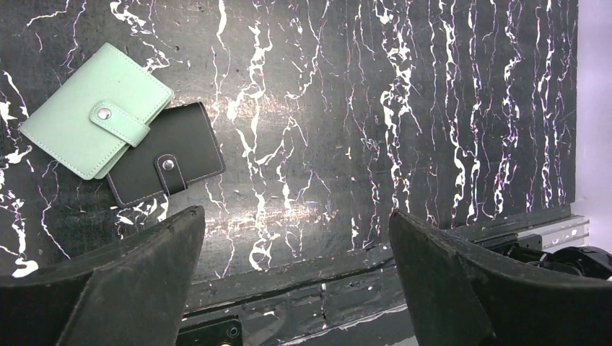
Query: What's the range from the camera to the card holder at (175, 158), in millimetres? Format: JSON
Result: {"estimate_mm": 295}
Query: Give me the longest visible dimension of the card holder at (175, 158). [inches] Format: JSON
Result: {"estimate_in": 4.1}
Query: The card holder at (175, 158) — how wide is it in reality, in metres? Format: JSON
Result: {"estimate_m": 0.064}
